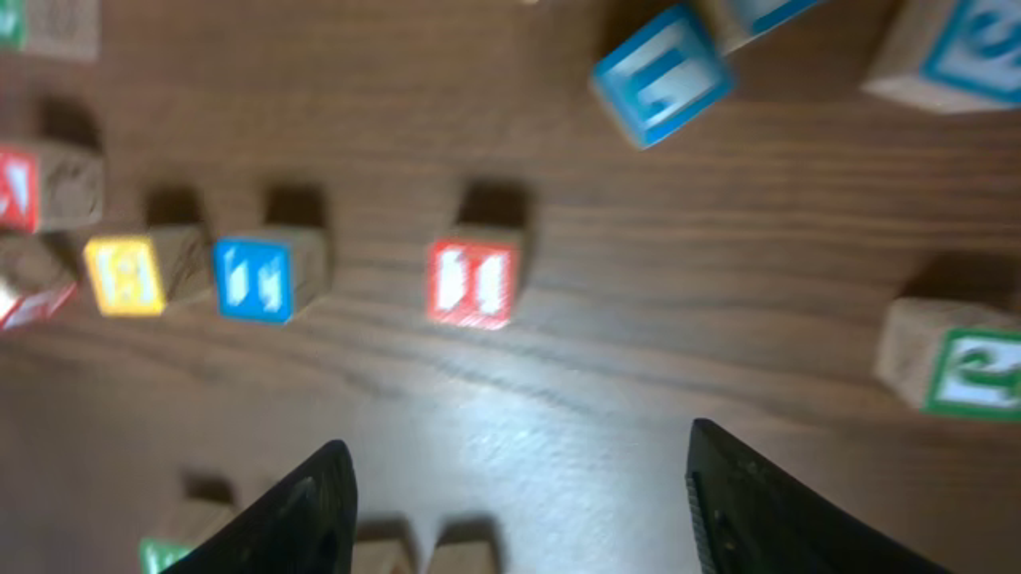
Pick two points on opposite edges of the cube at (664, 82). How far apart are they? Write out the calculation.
Actual size ≈ 3.0 cm
Edge pixels: (632, 37), (690, 118)
Size in pixels = √((690 - 632)² + (118 - 37)²) = 100 px
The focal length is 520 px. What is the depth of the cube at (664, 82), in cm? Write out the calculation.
Distance from the camera = focal length · actual size / size in pixels = 520 · 3.0 / 100 = 15.6 cm
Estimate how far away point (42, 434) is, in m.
0.28
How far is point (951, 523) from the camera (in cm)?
20.7
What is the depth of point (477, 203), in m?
0.20
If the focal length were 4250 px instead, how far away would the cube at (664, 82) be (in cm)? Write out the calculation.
Distance from the camera = focal length · actual size / size in pixels = 4250 · 3.0 / 100 = 127.5 cm
